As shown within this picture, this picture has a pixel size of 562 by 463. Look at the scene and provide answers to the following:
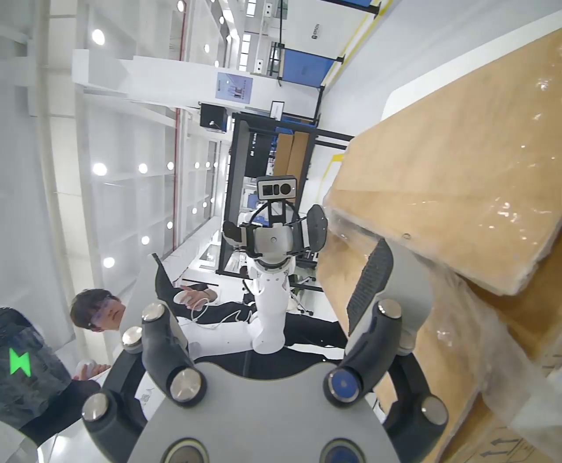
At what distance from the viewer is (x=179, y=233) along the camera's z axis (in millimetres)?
5435

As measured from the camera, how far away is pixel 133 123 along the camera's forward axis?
4071 mm

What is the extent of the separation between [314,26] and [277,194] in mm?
3583

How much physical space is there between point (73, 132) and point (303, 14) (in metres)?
3.603

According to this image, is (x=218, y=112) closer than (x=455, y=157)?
No

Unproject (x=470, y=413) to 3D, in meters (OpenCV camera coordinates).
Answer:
(0.102, 0.093, 0.100)

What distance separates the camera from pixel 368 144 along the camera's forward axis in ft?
0.925

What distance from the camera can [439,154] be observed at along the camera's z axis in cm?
14.7

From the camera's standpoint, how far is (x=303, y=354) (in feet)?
2.935

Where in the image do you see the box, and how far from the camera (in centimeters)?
(462, 167), 12.5 centimeters

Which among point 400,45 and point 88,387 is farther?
point 400,45

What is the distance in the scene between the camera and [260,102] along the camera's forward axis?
3747 millimetres

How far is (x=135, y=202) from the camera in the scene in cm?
439.7

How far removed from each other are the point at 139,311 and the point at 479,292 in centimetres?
16.3

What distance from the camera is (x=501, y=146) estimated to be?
0.333 feet

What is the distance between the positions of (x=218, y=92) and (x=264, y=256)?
14.135ft

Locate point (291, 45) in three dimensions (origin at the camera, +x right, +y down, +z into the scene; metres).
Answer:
(0.261, -2.877, 3.079)

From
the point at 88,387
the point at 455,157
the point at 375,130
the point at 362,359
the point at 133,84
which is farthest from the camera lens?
the point at 133,84
